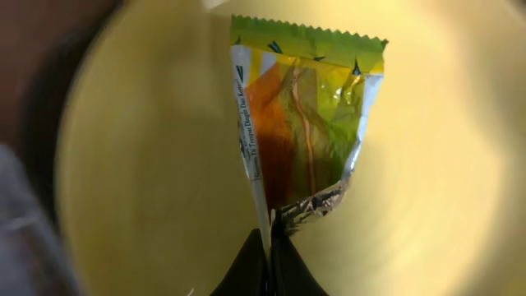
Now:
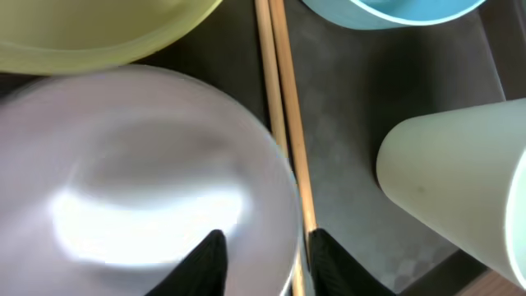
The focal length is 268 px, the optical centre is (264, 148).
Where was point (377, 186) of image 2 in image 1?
out of view
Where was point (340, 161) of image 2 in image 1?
out of view
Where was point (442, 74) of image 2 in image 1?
out of view
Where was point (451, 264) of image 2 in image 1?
out of view
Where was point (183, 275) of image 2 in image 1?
on the gripper
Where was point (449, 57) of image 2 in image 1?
out of view
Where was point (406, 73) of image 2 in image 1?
out of view
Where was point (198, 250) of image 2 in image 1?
on the gripper
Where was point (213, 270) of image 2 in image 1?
on the gripper
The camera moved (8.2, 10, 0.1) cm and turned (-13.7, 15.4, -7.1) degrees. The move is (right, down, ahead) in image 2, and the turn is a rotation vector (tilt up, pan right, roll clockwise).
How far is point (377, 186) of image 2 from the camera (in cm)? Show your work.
Same point in image 1: out of view, so can't triangulate
Depth by eye ≈ 17.1 cm
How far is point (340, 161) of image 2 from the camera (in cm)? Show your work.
Same point in image 1: out of view, so can't triangulate
Depth by eye ≈ 16.2 cm
